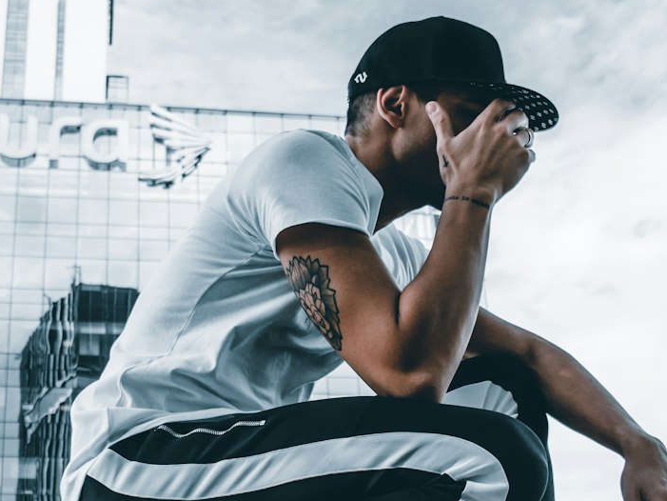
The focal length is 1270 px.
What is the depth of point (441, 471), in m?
1.543
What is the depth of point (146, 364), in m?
1.770
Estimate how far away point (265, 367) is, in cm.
187.0
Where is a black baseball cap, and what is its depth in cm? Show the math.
Pixel: (444, 65)
Edges: (368, 48), (556, 108)
Span in the image = sqrt((556 - 368)^2 + (108 - 48)^2) = 197 px
Physical span: about 28.4 cm
Distance = focal length * physical span / span in the image = 1270 * 28.4 / 197 = 183.1 cm
